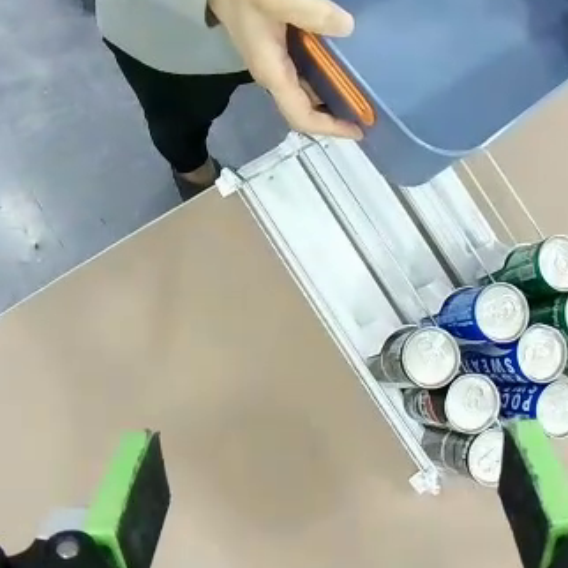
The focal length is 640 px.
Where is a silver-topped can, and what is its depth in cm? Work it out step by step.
Pixel: (482, 314)
Endpoints: (480, 288), (480, 341)
Size in the image = 341 − 288 = 53 px
Physical size ≈ 4.5 cm
Distance from the camera = focal length × physical size ÷ size in the image = 640 × 4.5 ÷ 53 = 54.3 cm
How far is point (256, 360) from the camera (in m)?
0.61
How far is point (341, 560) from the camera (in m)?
0.59
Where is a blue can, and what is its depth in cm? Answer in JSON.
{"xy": [556, 406], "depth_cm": 52.0}
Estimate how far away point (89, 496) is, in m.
0.54
